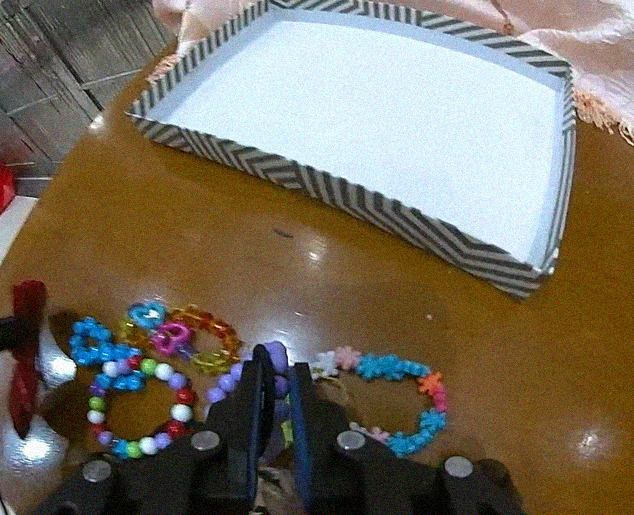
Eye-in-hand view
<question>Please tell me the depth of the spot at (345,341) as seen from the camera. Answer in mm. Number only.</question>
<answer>175</answer>
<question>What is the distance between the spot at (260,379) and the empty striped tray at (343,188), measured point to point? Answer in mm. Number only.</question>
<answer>114</answer>
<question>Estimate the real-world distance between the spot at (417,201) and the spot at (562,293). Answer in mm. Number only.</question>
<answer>106</answer>
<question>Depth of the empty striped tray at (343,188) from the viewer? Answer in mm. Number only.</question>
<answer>184</answer>
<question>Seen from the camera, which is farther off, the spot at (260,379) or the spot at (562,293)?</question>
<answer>spot at (562,293)</answer>
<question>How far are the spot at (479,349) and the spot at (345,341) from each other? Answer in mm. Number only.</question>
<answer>71</answer>
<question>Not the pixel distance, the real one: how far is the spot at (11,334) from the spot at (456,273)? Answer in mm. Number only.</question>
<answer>268</answer>
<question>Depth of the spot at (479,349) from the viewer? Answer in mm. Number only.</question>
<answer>163</answer>
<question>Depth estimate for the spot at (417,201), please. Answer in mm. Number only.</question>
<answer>207</answer>
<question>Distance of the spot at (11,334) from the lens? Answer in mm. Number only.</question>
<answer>149</answer>
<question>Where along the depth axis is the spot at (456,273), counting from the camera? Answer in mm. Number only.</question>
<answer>185</answer>
